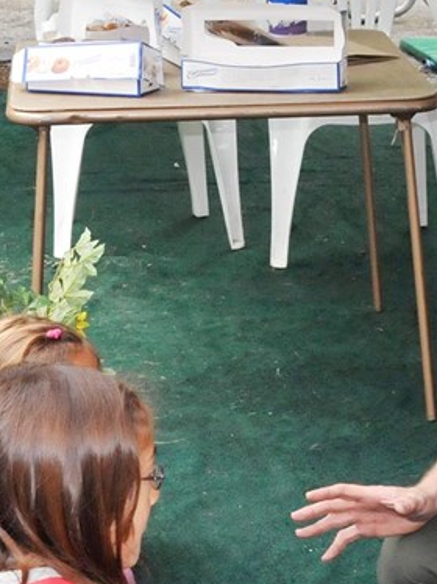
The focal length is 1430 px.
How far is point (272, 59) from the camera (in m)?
3.178
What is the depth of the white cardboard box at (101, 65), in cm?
320.1
